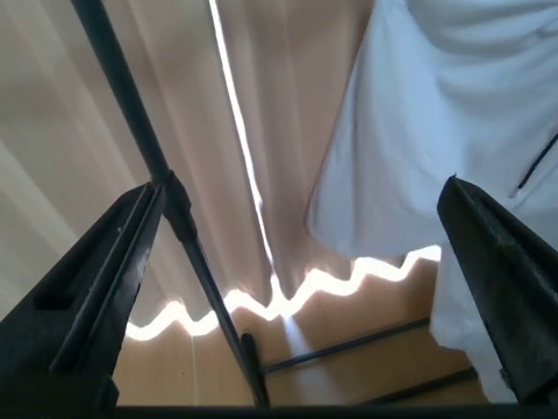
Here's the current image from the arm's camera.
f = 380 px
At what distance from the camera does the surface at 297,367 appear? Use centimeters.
Roughly 102.3 cm.
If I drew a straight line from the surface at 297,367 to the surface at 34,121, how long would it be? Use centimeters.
Somewhere around 84.2 cm.
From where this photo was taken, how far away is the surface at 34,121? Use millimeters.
About 586 mm.
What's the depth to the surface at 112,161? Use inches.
Approximately 26.3 in.
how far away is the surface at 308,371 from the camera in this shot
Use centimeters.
It's about 101.3 cm away.
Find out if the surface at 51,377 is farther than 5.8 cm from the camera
yes
